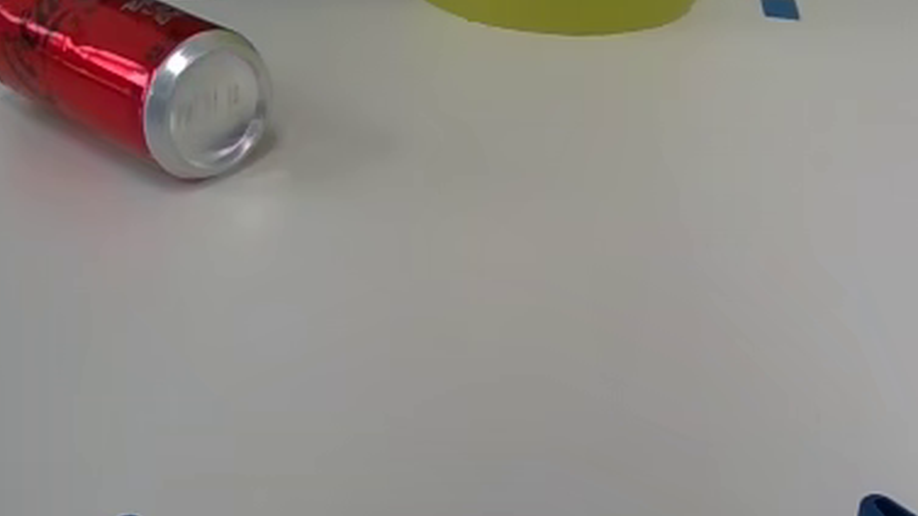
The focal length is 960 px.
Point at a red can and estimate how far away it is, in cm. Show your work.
Location: (188, 96)
Edges: (94, 130), (158, 1)
Size in the image = sqrt((158 - 94)**2 + (130 - 1)**2) = 144 px
Actual size ~ 4.9 cm
Depth = focal length * actual size / size in the image = 960 * 4.9 / 144 = 32.7 cm
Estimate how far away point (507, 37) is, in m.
0.46
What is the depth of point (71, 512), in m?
0.22
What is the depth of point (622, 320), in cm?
28.7
